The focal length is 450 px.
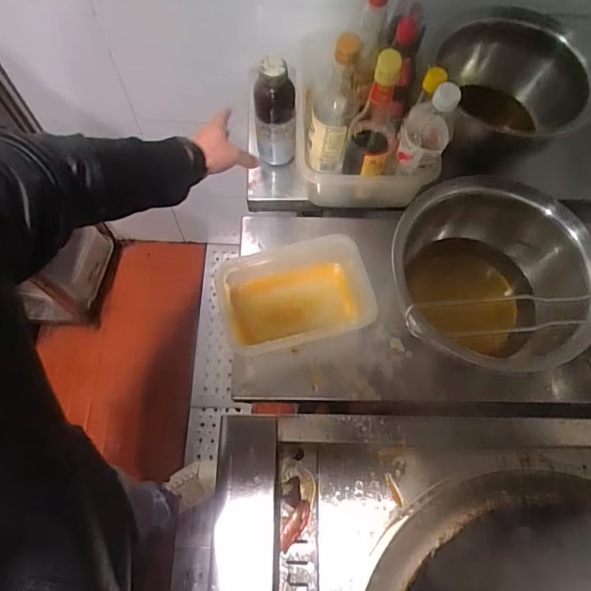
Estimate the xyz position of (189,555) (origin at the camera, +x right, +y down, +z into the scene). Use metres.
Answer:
(-0.300, 0.739, 1.289)

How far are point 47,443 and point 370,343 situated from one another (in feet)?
1.468

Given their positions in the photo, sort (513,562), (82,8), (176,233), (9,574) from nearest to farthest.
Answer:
(9,574) → (513,562) → (82,8) → (176,233)

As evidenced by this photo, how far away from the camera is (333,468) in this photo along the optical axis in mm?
659

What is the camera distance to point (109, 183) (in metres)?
0.513

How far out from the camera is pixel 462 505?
0.601m

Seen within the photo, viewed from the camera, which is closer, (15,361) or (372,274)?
(15,361)

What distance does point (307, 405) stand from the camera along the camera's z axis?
0.645 m

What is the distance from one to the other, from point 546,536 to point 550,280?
31.8 cm

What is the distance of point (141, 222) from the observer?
1556mm

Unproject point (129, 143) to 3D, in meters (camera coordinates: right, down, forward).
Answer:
(-0.203, -0.186, 0.557)

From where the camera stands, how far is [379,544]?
635mm

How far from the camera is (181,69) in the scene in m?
0.933

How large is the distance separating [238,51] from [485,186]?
53.8 cm

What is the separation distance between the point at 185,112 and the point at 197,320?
0.750 m

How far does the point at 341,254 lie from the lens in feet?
2.183

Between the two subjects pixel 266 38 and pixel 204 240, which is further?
pixel 204 240

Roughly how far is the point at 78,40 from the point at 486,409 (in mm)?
1014

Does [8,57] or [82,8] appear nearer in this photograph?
[82,8]

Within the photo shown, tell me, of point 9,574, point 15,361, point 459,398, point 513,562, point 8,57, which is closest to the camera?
point 9,574

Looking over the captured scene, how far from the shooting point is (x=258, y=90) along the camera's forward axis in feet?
2.196

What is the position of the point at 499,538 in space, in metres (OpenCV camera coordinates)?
(0.260, 0.310, 0.578)

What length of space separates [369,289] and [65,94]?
838 mm
